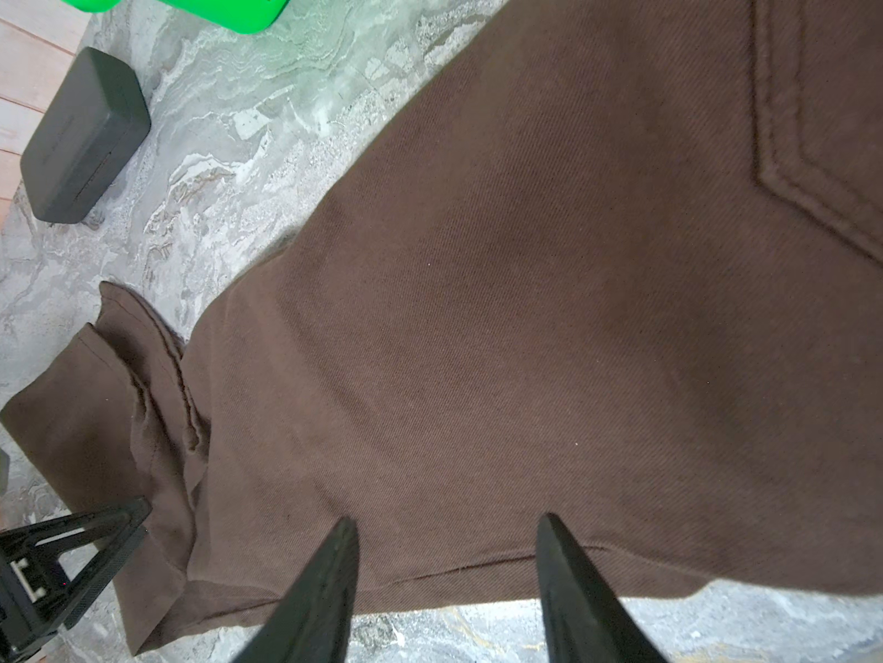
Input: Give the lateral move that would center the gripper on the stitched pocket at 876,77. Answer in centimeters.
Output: 10.2 centimeters right.
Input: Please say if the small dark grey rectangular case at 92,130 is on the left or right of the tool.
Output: Left.
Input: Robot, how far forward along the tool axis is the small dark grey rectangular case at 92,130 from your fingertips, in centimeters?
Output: 27.4 centimeters.
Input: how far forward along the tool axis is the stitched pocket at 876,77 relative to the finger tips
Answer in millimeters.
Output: 39 millimeters.
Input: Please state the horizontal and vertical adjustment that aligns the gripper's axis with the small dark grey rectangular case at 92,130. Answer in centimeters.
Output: 27.8 centimeters left; 8.5 centimeters up.
